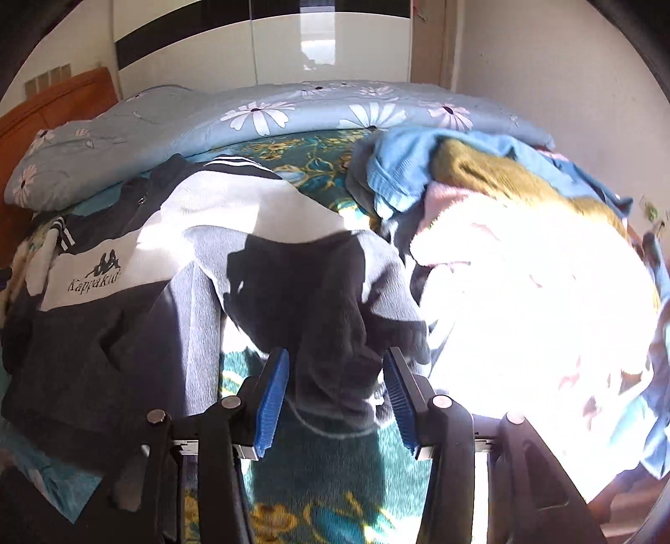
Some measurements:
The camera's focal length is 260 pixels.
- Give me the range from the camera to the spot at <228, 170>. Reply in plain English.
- Measured from the camera, the spot at <228, 170> is 0.258 m away.
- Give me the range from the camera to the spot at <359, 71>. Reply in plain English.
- Measured from the camera, the spot at <359, 71> is 1.255 m away.
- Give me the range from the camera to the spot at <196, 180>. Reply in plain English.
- Measured from the camera, the spot at <196, 180> is 0.242 m away.
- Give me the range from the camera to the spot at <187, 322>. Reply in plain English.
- Measured from the camera, the spot at <187, 322> is 0.168 m away.
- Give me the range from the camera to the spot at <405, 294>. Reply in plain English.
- Measured from the camera, the spot at <405, 294> is 0.145 m away.
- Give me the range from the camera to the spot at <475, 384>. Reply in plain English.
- Measured from the camera, the spot at <475, 384> is 0.146 m away.
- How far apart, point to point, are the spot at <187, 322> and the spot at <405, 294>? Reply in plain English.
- The spot at <187, 322> and the spot at <405, 294> are 0.153 m apart.
